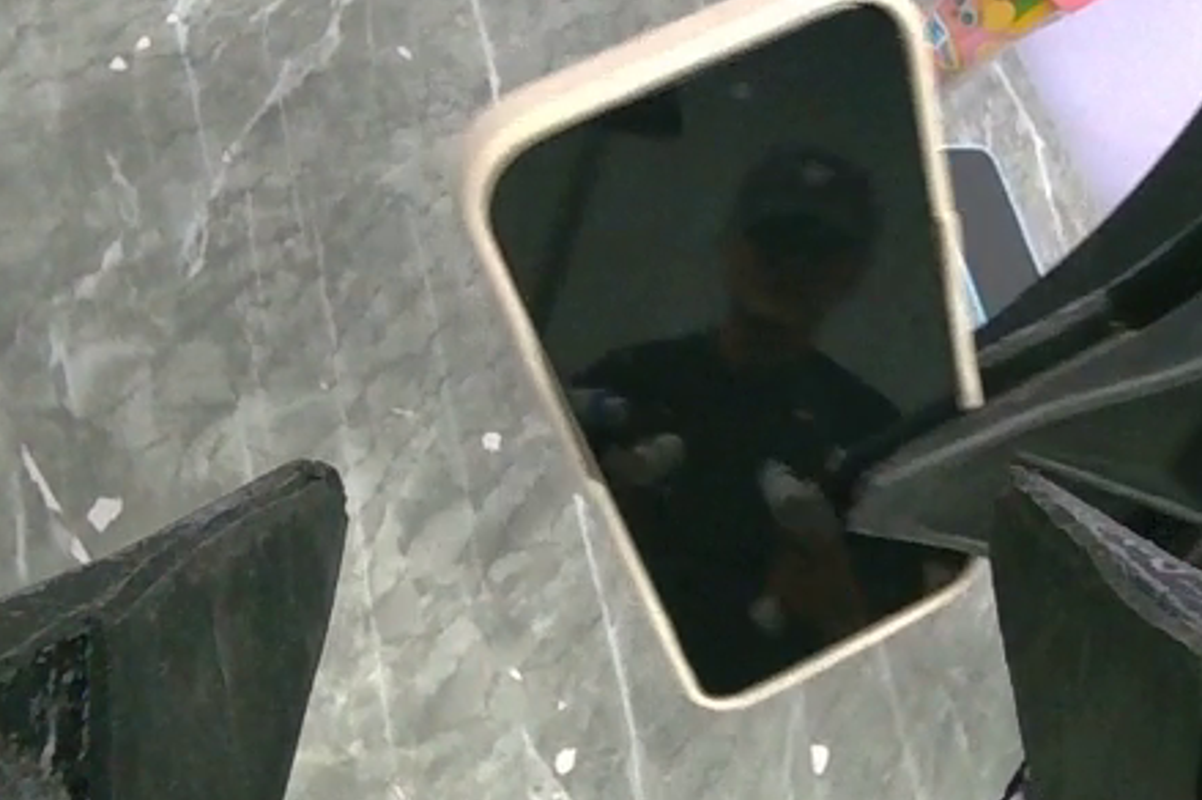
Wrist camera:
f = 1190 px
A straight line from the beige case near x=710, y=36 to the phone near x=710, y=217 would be 3 cm long.
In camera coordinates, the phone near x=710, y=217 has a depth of 18 cm.
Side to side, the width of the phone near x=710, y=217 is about 7 cm.
